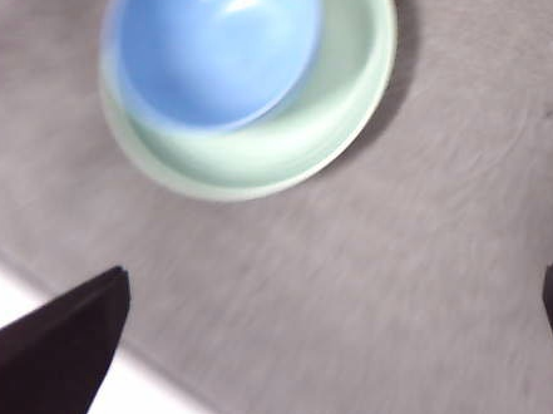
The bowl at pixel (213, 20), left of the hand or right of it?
The answer is left.

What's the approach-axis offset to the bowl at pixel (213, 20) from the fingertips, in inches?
About 11.2in, forward only.

